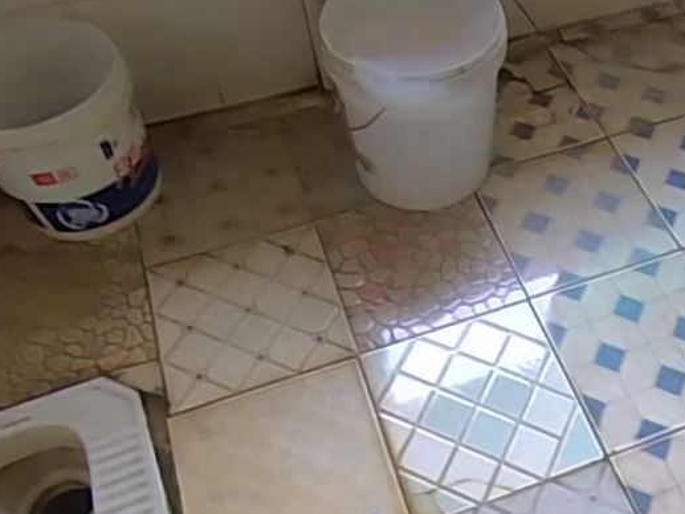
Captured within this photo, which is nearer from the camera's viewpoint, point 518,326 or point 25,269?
point 518,326

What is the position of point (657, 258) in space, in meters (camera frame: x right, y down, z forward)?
(0.545, 0.003, 1.244)

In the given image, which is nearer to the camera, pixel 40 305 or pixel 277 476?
pixel 277 476

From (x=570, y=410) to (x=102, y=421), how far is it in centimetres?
69.6

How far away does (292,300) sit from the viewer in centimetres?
128.4

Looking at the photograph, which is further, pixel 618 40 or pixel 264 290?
pixel 618 40

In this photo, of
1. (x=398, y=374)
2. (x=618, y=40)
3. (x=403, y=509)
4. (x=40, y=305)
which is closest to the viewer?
(x=403, y=509)

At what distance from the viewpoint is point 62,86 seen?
134.5 centimetres

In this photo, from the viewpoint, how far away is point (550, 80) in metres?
1.48

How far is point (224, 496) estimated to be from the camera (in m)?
1.12

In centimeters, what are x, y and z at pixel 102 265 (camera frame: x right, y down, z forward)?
(-38.5, 1.6, 136.3)

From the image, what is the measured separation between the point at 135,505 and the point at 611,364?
72.9 cm

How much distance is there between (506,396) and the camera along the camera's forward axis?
3.743 feet

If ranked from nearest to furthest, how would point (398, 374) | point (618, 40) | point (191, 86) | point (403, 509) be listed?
point (403, 509) → point (398, 374) → point (618, 40) → point (191, 86)

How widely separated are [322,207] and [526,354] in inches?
17.99

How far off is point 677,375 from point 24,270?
3.548ft

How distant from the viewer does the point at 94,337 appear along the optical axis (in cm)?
129.5

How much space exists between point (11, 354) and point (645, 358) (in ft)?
3.27

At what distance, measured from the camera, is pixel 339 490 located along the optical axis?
1.10 meters

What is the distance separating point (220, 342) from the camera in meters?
1.26

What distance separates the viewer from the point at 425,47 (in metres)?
1.24

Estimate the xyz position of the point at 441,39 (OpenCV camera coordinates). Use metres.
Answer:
(0.167, -0.357, 1.250)

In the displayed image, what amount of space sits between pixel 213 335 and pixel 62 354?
0.747 ft
